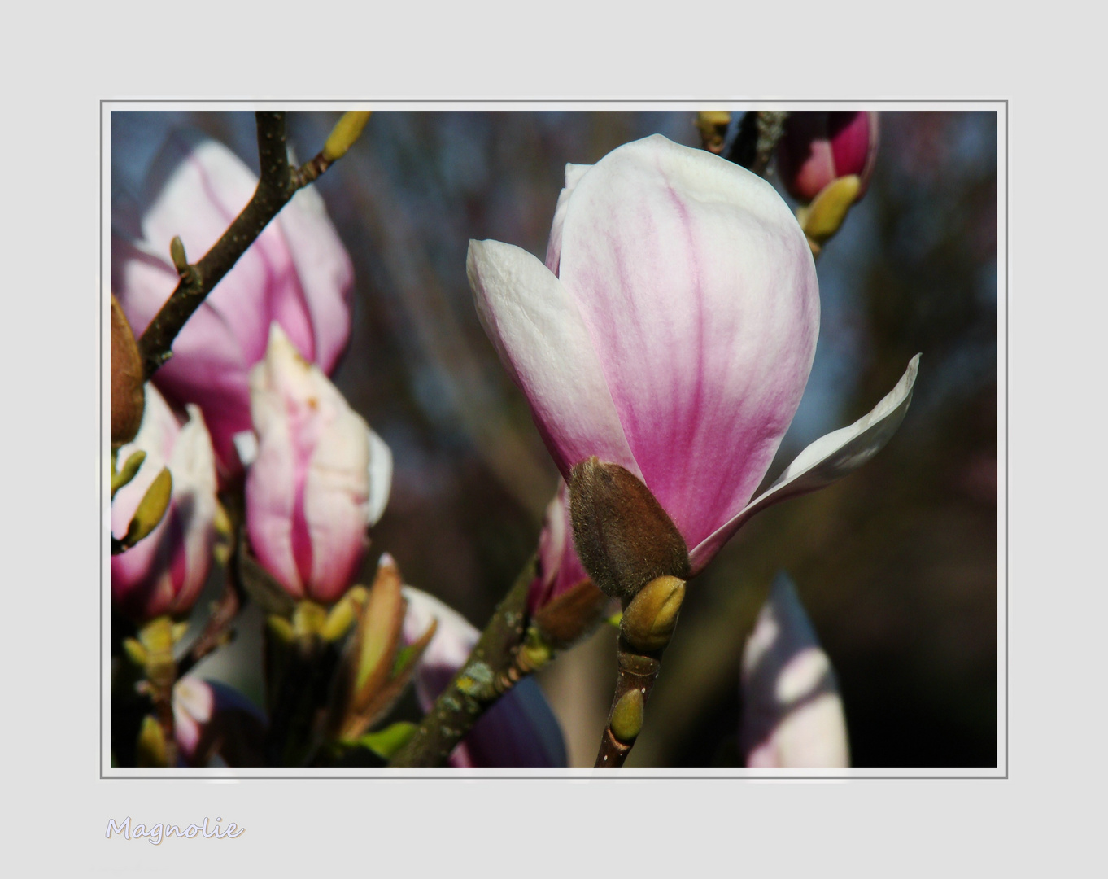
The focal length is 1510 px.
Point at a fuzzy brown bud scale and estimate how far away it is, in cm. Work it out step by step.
Location: (125, 379)
Edge pixels: (113, 296), (128, 441)
Size in the image = √((128 − 113)² + (441 − 296)²) = 146 px
True size ≈ 3.0 cm
Depth = focal length × true size / size in the image = 1510 × 3.0 / 146 = 31.0 cm
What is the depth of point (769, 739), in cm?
36.6
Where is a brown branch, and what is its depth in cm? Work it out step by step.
Location: (232, 239)
Edge pixels: (143, 373), (282, 111)
Size in the image = √((282 − 143)² + (373 − 111)²) = 297 px
True size ≈ 6.1 cm
Depth = focal length × true size / size in the image = 1510 × 6.1 / 297 = 31.0 cm
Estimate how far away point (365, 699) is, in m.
0.36
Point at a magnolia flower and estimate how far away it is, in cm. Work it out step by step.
Location: (669, 338)
Edge pixels: (569, 165), (762, 508)
Size in the image = √((762 − 569)² + (508 − 165)²) = 394 px
True size ≈ 6.8 cm
Depth = focal length × true size / size in the image = 1510 × 6.8 / 394 = 26.1 cm
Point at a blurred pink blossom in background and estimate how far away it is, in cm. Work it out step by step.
Location: (245, 295)
Edge pixels: (172, 135), (238, 465)
Size in the image = √((238 − 172)² + (465 − 135)²) = 337 px
True size ≈ 8.1 cm
Depth = focal length × true size / size in the image = 1510 × 8.1 / 337 = 36.3 cm
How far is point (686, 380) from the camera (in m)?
0.26
